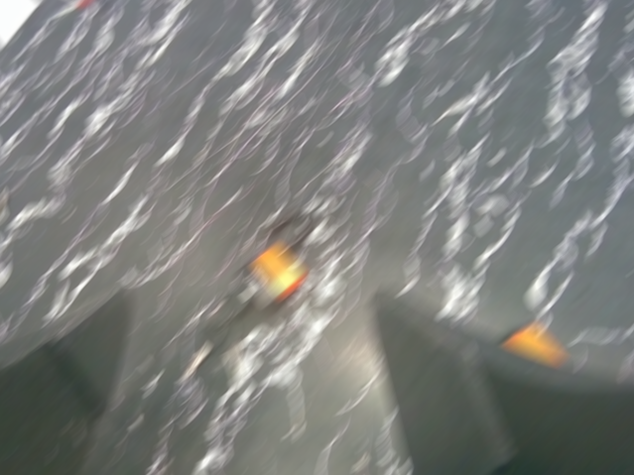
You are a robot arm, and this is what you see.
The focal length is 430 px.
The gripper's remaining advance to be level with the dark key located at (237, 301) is 4.6 inches.
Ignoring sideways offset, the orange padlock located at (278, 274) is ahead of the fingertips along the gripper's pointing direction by 5.1 inches.
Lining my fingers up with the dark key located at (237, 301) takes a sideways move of 0.5 inches left.
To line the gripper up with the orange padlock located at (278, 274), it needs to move 0.9 inches right.
